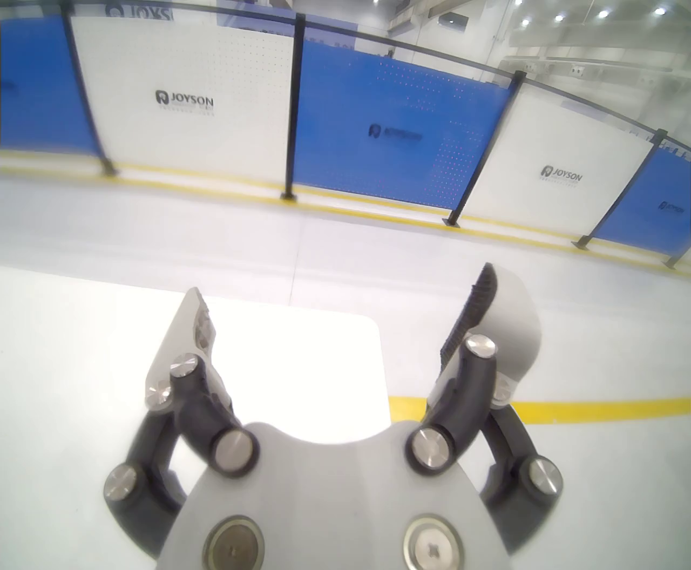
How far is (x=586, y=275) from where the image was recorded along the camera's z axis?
201.8 cm

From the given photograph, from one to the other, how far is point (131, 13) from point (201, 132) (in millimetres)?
770

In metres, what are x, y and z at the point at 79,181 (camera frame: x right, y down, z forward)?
(-1.977, -0.719, 1.863)

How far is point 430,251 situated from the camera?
6.196ft

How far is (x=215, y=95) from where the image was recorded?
1.738 metres

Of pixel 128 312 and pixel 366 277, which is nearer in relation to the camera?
pixel 128 312

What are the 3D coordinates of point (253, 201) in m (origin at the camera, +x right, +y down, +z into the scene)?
(-0.655, -0.564, 1.988)

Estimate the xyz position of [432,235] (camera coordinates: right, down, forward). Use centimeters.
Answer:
(73.7, -31.8, 205.6)

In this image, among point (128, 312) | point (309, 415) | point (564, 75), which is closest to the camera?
point (309, 415)

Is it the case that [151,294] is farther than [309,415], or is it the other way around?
[151,294]

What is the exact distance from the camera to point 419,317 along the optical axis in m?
1.408

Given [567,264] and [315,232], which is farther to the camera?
[567,264]

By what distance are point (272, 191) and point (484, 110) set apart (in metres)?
1.705

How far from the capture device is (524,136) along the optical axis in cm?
189.8

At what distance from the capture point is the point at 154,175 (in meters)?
2.046

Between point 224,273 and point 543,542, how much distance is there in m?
1.728

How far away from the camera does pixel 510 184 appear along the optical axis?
2.146 meters

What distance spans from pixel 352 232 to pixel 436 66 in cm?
123.5

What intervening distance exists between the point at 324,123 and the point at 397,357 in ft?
5.433

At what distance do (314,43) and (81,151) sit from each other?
2.022 metres

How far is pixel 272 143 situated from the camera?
6.413 feet

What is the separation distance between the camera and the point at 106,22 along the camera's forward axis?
1439 millimetres

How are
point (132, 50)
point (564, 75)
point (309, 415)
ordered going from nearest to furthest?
point (309, 415)
point (132, 50)
point (564, 75)
